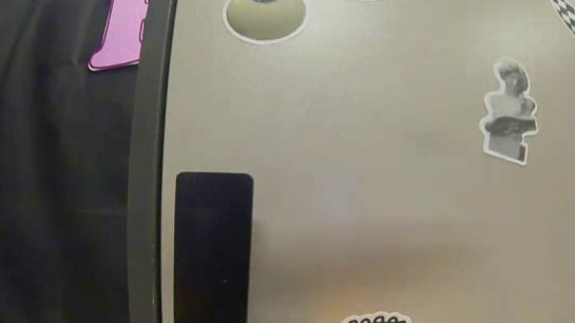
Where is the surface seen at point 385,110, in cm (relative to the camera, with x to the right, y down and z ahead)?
(4.4, -2.7, 15.0)

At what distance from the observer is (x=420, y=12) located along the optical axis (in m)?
0.158

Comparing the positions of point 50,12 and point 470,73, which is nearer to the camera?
point 470,73

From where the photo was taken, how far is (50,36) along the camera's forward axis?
2.282 ft

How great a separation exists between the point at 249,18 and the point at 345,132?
3.21 inches

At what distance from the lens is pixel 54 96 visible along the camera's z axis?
666 millimetres

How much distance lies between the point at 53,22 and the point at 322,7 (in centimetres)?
90.2

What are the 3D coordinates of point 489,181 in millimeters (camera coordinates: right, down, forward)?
(97, 8, 146)

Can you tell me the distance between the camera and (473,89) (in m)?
0.151

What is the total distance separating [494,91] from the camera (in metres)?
0.151

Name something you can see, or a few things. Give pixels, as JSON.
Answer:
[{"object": "tall dark handle strip", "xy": [212, 299]}, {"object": "shoe cabinet door", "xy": [399, 204]}]

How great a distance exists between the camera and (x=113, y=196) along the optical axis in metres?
0.620

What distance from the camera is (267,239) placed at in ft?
0.472

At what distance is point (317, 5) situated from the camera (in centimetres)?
16.1

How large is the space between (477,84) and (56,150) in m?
0.780

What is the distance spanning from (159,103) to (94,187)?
584 millimetres

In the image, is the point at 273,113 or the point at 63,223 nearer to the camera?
the point at 273,113
